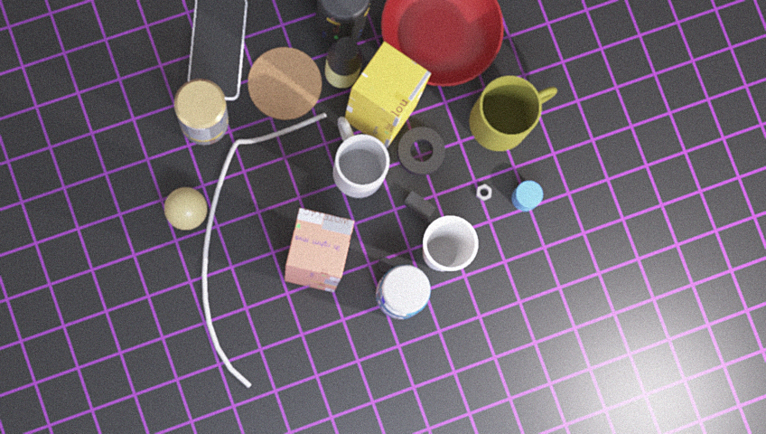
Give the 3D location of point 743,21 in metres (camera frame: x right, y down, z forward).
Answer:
(0.516, -0.279, 2.057)

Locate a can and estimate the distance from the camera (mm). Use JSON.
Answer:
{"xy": [201, 111], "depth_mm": 1857}

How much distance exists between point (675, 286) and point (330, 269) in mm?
534

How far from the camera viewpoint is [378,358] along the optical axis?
195.3 centimetres

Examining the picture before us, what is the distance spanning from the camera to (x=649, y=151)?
6.629 feet

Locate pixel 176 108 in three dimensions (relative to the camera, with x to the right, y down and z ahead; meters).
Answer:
(-0.266, -0.139, 1.857)

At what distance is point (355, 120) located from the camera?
1.952m

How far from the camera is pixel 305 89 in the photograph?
6.533ft

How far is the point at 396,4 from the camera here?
1.997 m

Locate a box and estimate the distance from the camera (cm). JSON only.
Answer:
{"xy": [386, 94], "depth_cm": 179.5}

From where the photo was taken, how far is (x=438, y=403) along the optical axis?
195.1 centimetres

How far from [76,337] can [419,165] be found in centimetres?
51.8

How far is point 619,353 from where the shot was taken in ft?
6.491

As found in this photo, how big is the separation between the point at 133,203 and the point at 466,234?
0.455 m

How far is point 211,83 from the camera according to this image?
1864mm

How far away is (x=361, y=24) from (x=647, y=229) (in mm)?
487
